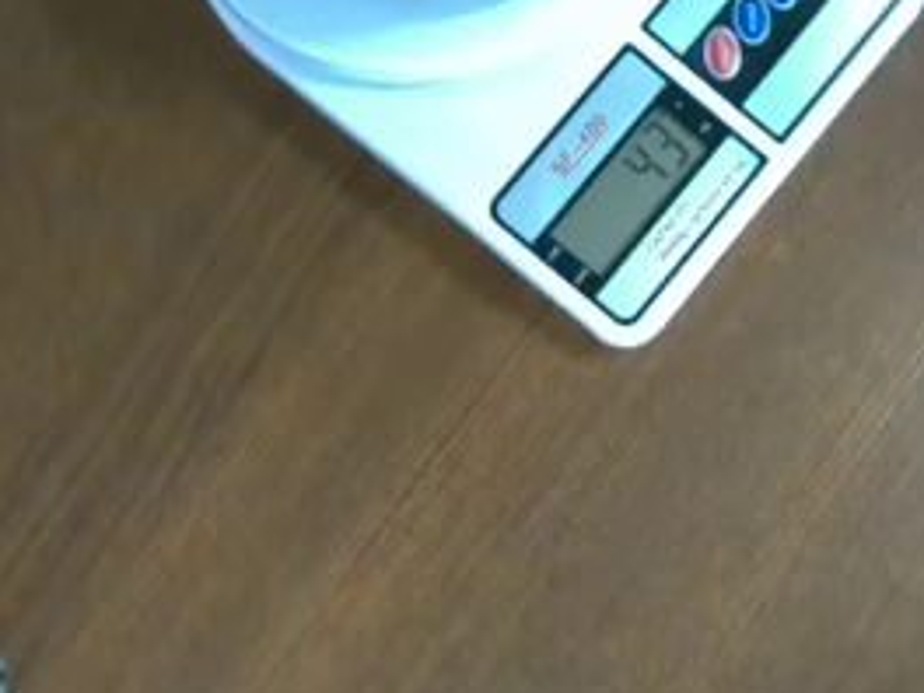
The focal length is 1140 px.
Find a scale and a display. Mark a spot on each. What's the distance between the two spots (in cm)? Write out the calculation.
Scale: pixel (596, 110), depth ≈ 34.2 cm
Display: pixel (635, 183), depth ≈ 34.2 cm
Gap in the image plane ≈ 2.5 cm
Depth gap = 34.2 - 34.2 = 0.0 cm
Distance = sqrt(gap in the image plane^2 + depth gap^2) = sqrt(2.5^2 + 0.0^2) = 2.5 cm
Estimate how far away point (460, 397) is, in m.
0.352
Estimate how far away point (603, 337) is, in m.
0.338
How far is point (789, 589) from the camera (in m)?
0.341
